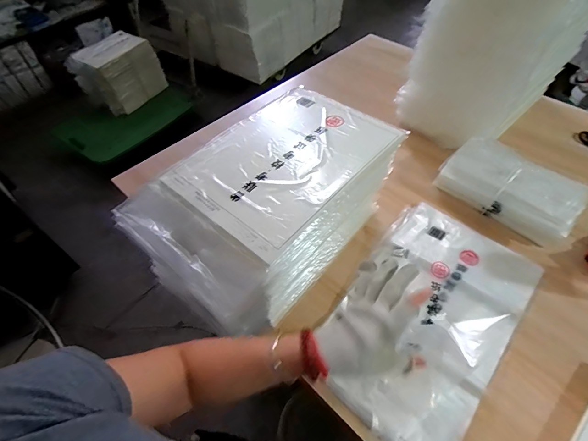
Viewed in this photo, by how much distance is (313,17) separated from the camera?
2.535 metres

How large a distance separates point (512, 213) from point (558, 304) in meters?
0.210

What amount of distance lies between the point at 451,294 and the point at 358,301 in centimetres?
35.8

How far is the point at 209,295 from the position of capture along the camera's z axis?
1.526 feet

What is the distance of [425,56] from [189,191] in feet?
2.381

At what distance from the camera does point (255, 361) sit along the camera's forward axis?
15.93 inches

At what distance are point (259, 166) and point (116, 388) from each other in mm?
389

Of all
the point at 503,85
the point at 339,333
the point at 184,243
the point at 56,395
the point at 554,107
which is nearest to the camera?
the point at 56,395

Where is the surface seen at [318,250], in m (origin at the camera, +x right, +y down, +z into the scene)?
(0.049, 0.061, 0.654)

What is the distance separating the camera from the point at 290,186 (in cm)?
54.5

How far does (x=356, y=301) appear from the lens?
0.421 metres

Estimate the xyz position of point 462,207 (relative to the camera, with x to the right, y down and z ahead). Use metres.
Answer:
(0.422, -0.032, 0.821)

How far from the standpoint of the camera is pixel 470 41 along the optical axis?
77.6cm

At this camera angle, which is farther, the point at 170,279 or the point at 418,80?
the point at 418,80

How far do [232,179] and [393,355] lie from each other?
0.364 meters

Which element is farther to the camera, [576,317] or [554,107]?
[554,107]

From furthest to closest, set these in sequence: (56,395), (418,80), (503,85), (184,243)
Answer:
(418,80) > (503,85) > (184,243) > (56,395)

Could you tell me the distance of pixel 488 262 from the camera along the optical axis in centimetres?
71.6

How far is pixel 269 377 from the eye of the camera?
40.4 centimetres

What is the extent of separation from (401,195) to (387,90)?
2.391ft

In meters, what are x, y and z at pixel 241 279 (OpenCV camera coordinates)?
(-0.074, 0.084, 0.467)

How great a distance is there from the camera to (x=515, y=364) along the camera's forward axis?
601 mm
